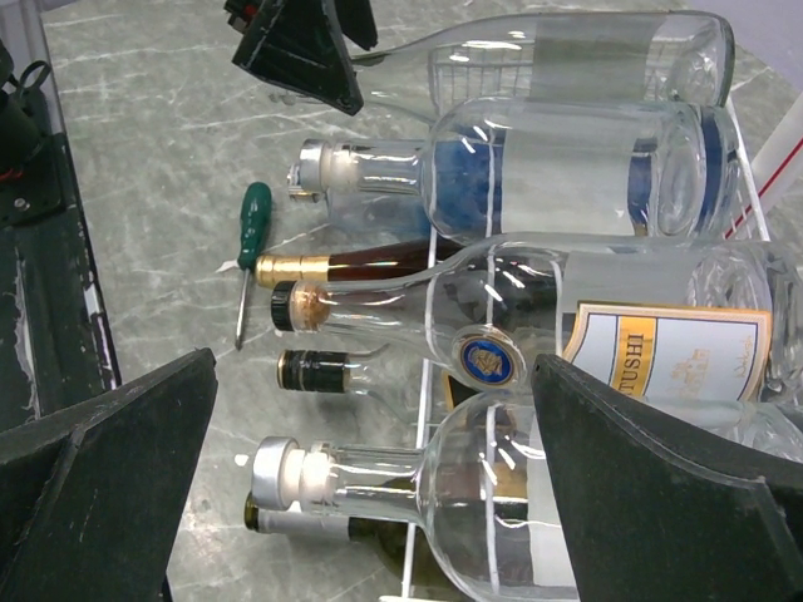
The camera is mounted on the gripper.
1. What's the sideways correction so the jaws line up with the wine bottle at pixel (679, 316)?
Right by 130 mm
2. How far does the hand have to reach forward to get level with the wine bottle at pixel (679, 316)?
64 mm
